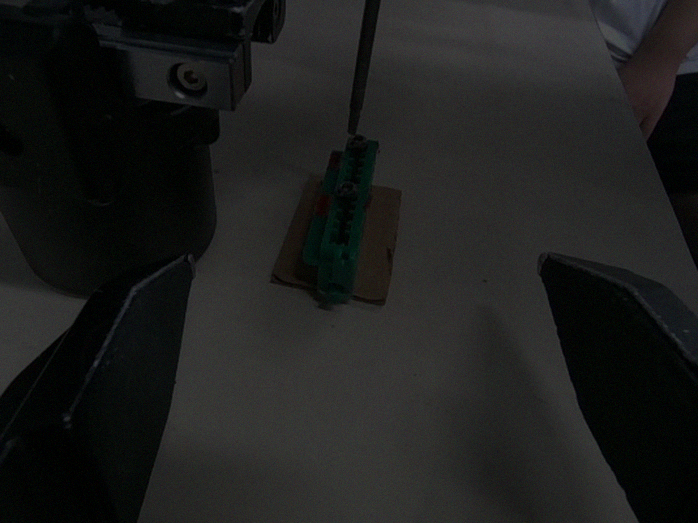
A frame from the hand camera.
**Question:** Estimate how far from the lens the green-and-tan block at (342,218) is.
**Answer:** about 127 mm

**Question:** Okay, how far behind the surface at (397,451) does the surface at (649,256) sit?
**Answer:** about 44 mm

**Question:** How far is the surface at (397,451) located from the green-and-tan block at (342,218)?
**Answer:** about 55 mm

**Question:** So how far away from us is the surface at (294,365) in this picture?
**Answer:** about 112 mm

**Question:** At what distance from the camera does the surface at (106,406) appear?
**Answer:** about 64 mm

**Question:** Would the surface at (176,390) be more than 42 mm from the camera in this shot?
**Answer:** yes

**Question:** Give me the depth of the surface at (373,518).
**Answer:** about 95 mm

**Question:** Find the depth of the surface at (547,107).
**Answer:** about 199 mm

